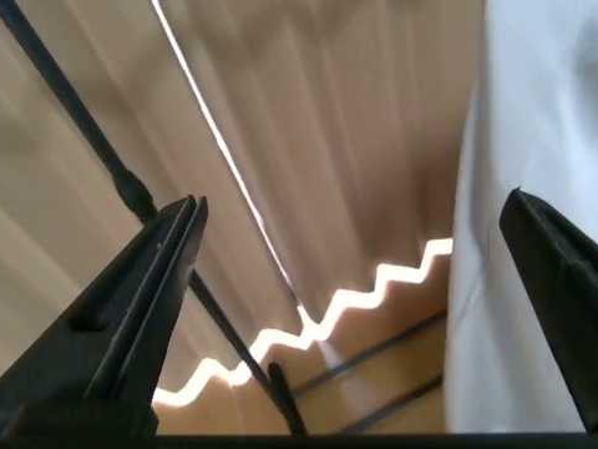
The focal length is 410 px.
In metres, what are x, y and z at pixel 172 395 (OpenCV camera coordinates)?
(-0.366, 0.499, 1.197)

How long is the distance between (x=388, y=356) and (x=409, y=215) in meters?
0.387

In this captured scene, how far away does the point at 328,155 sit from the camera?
35.81 inches

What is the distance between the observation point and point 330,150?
0.902 metres

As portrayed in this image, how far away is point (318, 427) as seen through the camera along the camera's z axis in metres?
1.000

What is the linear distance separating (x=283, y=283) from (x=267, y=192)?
0.927 ft

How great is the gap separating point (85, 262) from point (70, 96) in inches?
20.61

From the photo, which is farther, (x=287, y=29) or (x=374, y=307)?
(x=374, y=307)

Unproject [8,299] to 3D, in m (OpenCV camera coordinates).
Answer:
(-0.608, 0.158, 0.879)

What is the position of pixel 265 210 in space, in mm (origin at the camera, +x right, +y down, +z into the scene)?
(-74, -33, 942)

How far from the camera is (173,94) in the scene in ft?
2.414

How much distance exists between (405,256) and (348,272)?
0.592 ft

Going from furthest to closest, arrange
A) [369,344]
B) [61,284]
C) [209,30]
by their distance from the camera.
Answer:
[369,344] > [61,284] > [209,30]

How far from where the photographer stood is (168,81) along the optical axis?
0.721m

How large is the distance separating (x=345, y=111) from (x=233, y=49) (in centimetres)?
26.3

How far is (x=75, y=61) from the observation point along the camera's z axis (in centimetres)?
66.9

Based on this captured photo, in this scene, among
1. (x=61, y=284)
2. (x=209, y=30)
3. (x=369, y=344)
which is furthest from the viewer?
(x=369, y=344)

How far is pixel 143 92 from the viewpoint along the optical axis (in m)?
0.731

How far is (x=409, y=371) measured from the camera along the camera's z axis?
1041mm

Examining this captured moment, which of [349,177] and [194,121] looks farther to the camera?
[349,177]

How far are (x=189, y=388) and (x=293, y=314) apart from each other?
37.3 cm

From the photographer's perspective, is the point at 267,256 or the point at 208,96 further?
the point at 267,256

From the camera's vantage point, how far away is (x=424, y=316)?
1144mm
